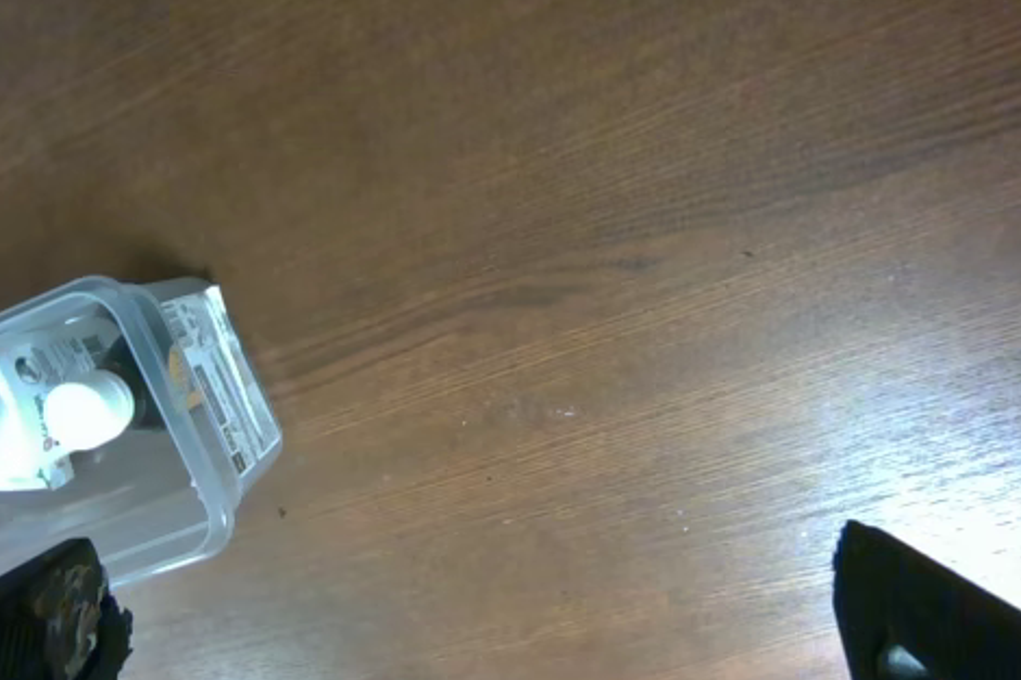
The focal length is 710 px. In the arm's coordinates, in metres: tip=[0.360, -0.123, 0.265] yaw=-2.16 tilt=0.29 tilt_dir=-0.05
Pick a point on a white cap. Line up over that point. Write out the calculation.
White cap: pixel (87, 409)
Spot straight below the gripper: (526, 294)
Offset right in the image ≈ -0.171 m
Offset up in the image ≈ -0.035 m
Image right, in the arm's axes = (cos(yaw), sin(yaw)) = (cos(-2.16), sin(-2.16)) = (-0.556, -0.831)
Image up, in the arm's axes = (-sin(yaw), cos(yaw)) = (0.831, -0.556)
Move = offset right * image right + offset up * image up = -0.171 * (-0.556, -0.831) + (-0.035) * (0.831, -0.556) = (0.066, 0.162) m
New position = tip + move = (0.360, -0.123) + (0.066, 0.162) = (0.426, 0.039) m
Distance to move = sqrt(0.066^2 + 0.162^2) = 0.175 m
Lined up to begin with (within 0.02 m)? 0.175 >= 0.02, so no
